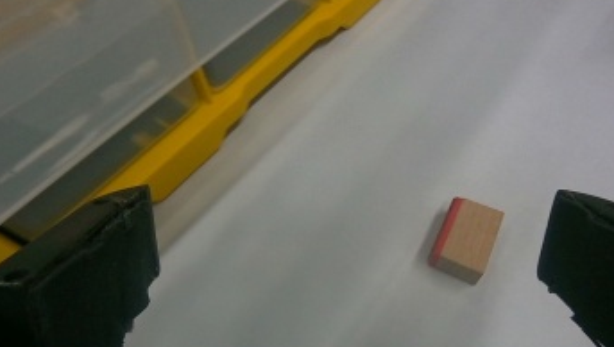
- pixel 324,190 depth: 21.8 centimeters
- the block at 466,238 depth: 17.8 centimeters
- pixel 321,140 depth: 24.0 centimeters
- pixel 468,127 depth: 23.6 centimeters
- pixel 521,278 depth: 17.9 centimeters
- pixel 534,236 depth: 19.1 centimeters
